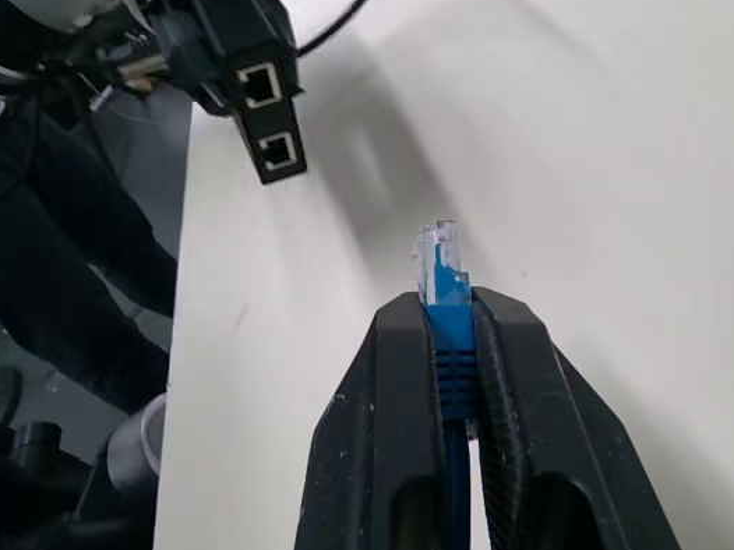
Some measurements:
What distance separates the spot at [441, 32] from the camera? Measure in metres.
About 0.305 metres
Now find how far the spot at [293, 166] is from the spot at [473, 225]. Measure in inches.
About 3.0 inches
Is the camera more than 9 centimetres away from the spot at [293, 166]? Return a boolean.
True
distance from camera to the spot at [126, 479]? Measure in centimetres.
About 29.9 centimetres
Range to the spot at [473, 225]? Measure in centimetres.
About 22.4 centimetres
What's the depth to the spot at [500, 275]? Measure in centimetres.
About 20.6 centimetres
